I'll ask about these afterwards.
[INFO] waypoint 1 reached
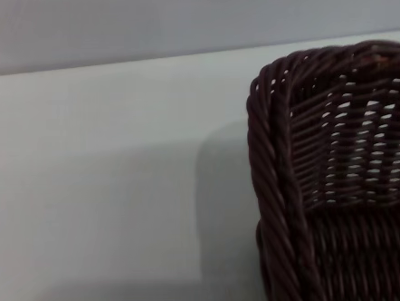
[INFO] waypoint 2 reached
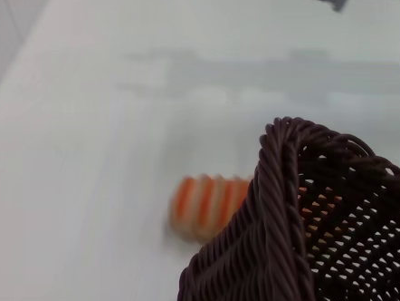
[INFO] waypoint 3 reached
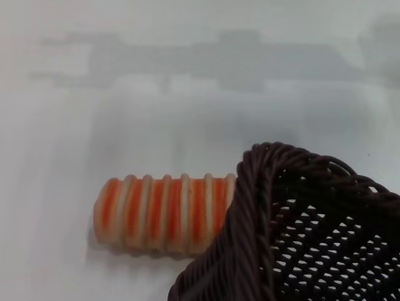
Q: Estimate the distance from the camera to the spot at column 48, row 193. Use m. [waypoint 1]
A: 0.394
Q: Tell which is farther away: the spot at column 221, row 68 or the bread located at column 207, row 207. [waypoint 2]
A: spot at column 221, row 68
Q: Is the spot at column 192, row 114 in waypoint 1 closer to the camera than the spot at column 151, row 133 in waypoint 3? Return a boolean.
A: True
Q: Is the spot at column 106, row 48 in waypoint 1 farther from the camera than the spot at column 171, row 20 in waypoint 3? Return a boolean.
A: False
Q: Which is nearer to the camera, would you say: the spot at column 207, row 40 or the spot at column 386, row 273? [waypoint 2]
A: spot at column 386, row 273
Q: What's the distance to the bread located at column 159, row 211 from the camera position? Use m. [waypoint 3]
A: 0.450
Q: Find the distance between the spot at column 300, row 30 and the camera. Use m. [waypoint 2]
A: 0.754
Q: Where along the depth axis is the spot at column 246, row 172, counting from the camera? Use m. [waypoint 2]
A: 0.582
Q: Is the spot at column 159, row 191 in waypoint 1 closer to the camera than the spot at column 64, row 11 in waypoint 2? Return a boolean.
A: True
